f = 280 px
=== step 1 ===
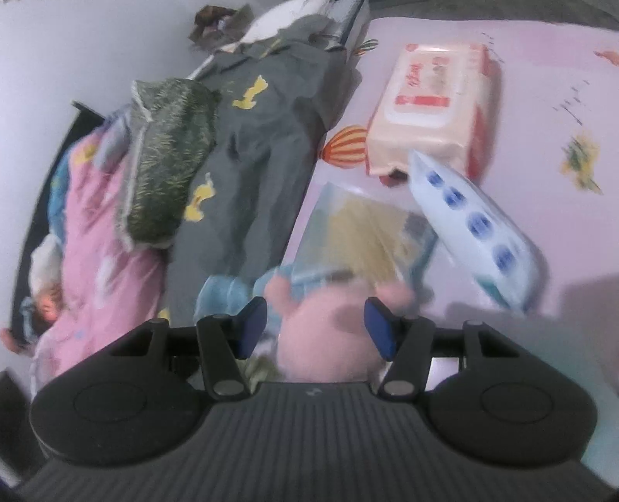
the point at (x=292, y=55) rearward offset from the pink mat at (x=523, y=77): 129 millimeters
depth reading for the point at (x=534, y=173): 206 millimeters
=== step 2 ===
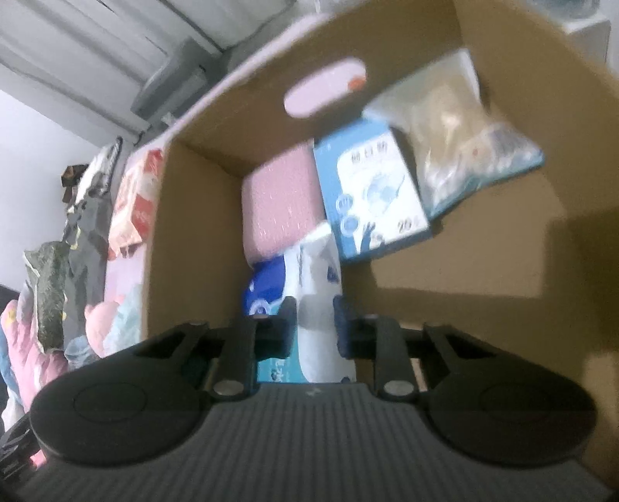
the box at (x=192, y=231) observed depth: 216 millimeters
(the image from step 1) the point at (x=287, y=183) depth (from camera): 330 millimeters
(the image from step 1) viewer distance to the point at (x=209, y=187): 341 millimeters
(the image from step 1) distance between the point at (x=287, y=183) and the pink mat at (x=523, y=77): 317 millimeters
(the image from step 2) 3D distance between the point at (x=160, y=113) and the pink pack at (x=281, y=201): 1900 millimeters
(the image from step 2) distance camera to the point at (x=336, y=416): 48 millimeters
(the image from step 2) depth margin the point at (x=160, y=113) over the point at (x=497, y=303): 1477 millimeters
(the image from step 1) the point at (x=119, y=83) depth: 1631 millimeters
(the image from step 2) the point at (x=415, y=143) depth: 196 millimeters
